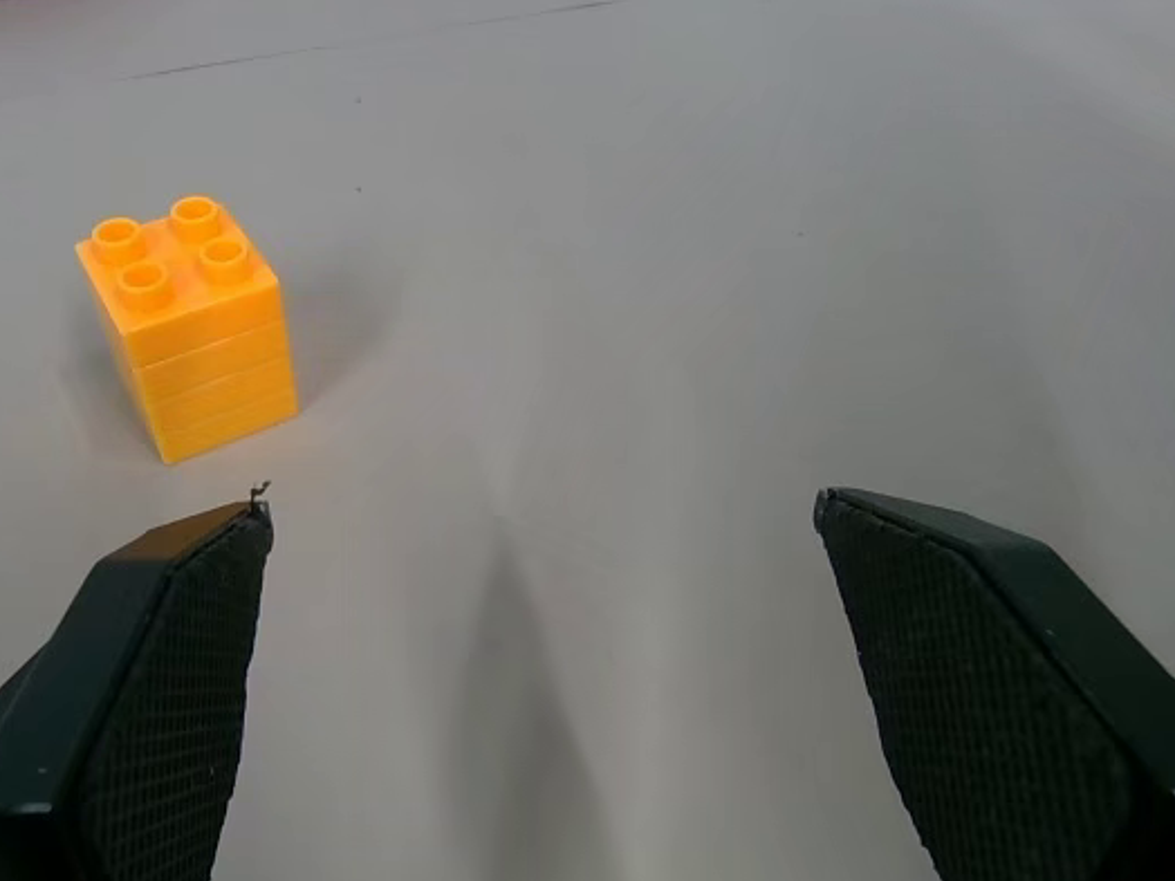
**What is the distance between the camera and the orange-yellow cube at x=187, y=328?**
17.1 centimetres

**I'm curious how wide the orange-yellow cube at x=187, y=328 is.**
3.3 centimetres

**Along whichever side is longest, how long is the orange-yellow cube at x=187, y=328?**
4.8 centimetres

